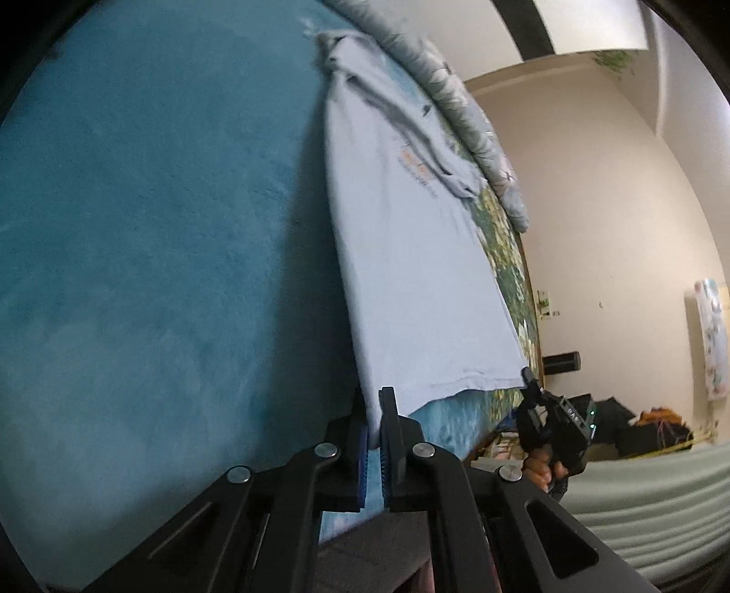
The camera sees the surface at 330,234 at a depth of 19 centimeters.
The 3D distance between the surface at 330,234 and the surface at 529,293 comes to 113 centimeters.
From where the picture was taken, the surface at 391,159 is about 27 centimeters away.
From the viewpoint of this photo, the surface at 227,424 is 11 centimeters away.
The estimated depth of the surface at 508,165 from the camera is 84 centimeters.
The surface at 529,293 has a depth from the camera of 106 centimeters.
